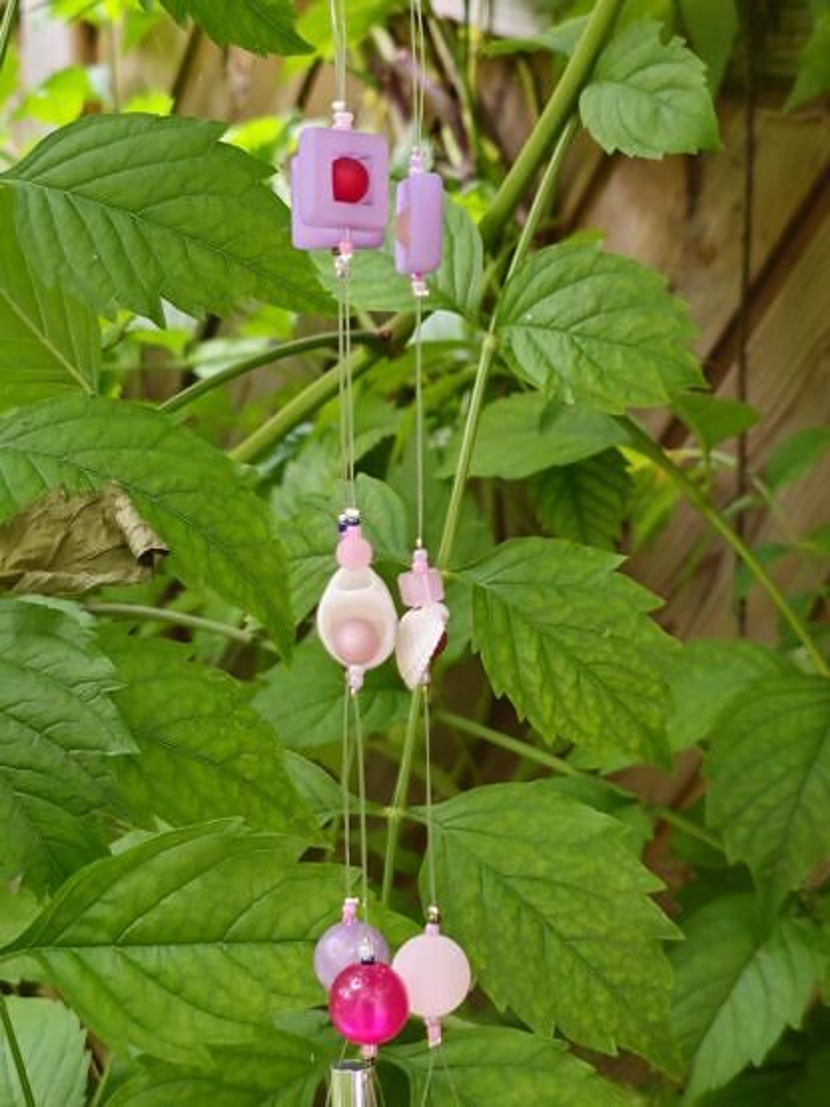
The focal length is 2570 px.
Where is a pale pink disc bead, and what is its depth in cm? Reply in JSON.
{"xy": [433, 974], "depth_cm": 46.5}
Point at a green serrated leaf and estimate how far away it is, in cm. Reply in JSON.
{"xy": [555, 916], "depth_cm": 49.1}
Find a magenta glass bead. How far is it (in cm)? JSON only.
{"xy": [370, 1004], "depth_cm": 45.3}
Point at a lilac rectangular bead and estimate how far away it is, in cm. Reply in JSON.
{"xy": [419, 224], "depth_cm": 49.0}
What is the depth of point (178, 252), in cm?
47.3
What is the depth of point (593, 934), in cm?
48.9
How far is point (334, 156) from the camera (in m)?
0.472
